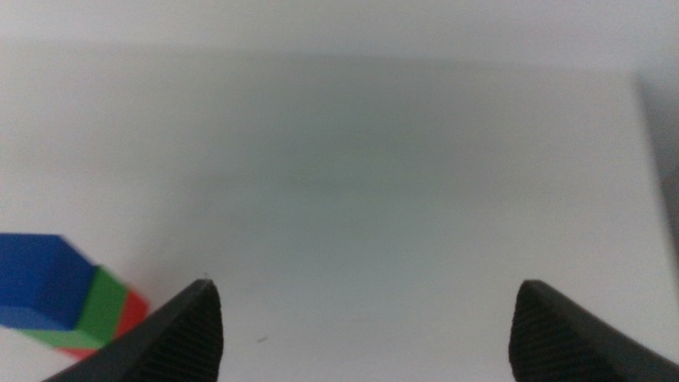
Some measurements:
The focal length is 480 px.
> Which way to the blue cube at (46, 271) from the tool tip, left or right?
Left for the blue cube at (46, 271).
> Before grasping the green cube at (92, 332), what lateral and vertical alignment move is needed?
You'd go 18.7 cm to the left and 14.7 cm down.
